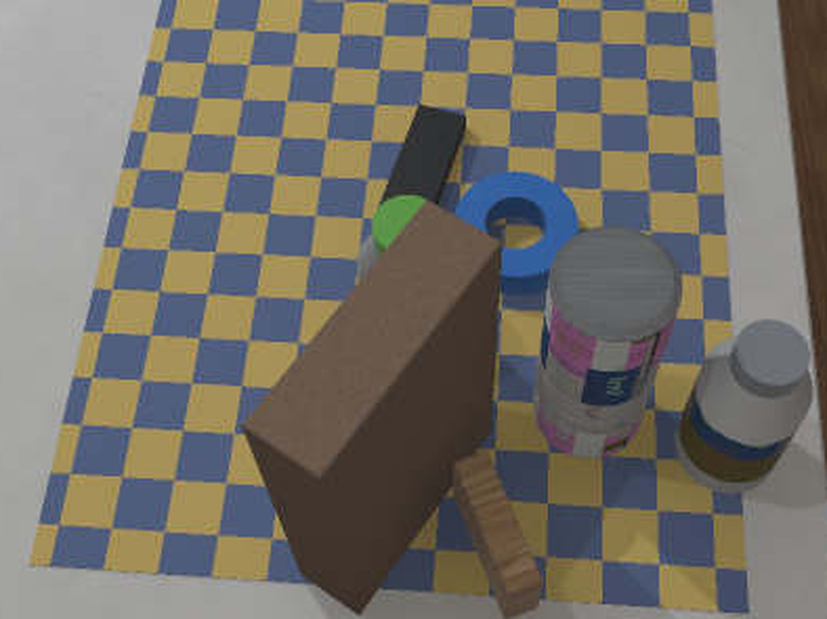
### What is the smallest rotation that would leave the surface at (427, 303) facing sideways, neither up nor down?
Roughly 90°

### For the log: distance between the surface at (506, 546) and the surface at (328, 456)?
Roughly 5.8 inches

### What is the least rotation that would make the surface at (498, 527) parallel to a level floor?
Roughly 0°

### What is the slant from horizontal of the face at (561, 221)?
Roughly 0°

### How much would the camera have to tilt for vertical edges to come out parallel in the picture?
Roughly 62°

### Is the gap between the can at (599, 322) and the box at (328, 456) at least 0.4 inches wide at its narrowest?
Yes

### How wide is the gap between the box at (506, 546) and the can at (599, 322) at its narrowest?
Roughly 1.5 inches

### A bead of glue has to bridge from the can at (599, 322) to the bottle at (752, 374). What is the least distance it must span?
Roughly 0.7 inches

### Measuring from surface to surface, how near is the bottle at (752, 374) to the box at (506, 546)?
Roughly 3.6 inches

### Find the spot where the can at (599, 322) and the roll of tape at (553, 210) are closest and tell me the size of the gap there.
Roughly 1.7 inches

